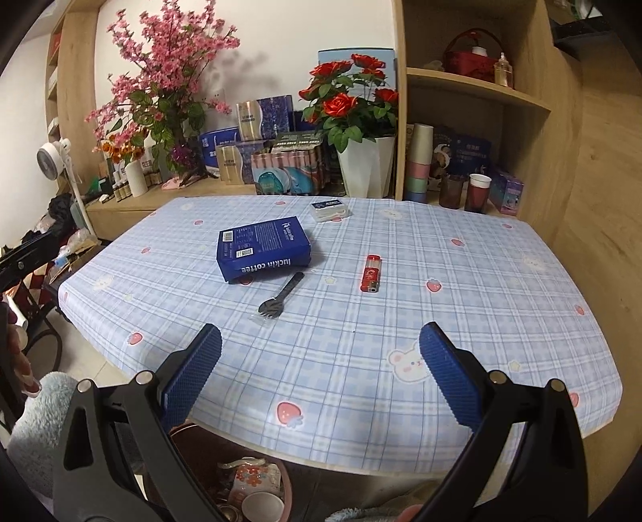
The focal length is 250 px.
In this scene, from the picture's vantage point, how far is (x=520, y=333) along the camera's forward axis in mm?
253

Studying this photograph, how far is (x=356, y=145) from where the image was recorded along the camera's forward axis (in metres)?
0.581

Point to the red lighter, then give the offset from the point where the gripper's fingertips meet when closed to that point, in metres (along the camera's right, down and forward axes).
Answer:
(372, 273), offset (0.076, -0.012, 0.242)

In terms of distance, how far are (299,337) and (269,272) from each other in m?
0.145

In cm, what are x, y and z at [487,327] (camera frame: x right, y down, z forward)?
(22.8, 9.6, 27.5)

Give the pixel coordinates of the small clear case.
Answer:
(330, 210)

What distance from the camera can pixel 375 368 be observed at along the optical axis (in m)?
0.250

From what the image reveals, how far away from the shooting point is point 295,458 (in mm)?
182

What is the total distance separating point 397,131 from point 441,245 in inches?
12.60

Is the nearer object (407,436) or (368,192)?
(407,436)

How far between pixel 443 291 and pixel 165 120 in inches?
48.61

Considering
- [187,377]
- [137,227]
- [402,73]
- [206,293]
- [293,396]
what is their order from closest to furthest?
1. [187,377]
2. [293,396]
3. [206,293]
4. [402,73]
5. [137,227]

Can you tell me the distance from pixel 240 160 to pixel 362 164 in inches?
19.67

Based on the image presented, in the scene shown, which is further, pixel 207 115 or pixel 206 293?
pixel 207 115

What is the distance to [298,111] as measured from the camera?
2.617 feet

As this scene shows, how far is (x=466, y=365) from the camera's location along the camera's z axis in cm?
7.3

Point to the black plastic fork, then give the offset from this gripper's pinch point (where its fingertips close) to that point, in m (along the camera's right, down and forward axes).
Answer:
[281, 296], offset (-0.059, 0.020, 0.220)

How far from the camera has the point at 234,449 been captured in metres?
0.410

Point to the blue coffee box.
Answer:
[263,248]

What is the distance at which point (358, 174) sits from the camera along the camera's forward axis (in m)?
0.639

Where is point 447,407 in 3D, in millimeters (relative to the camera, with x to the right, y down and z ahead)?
(131, 155, 197)

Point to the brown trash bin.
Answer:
(188, 432)
